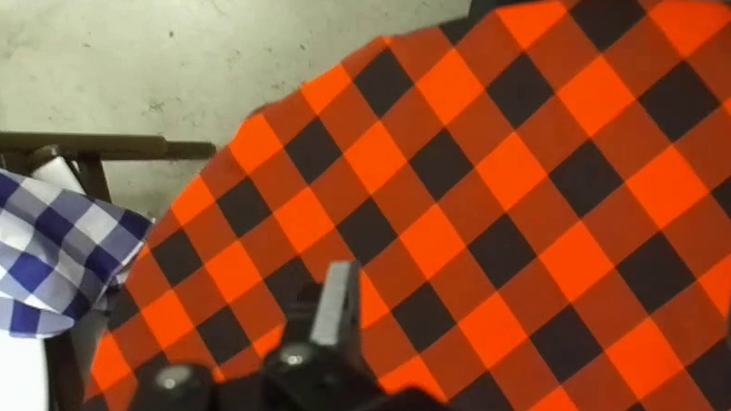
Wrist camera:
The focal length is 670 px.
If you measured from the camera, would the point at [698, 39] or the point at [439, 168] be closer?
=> the point at [698, 39]
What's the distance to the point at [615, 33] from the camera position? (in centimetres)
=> 47 cm
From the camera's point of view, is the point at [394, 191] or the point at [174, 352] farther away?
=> the point at [174, 352]
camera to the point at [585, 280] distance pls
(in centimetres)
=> 48 cm
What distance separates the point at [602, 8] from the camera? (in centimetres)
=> 47 cm
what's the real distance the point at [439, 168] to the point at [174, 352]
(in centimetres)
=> 31 cm
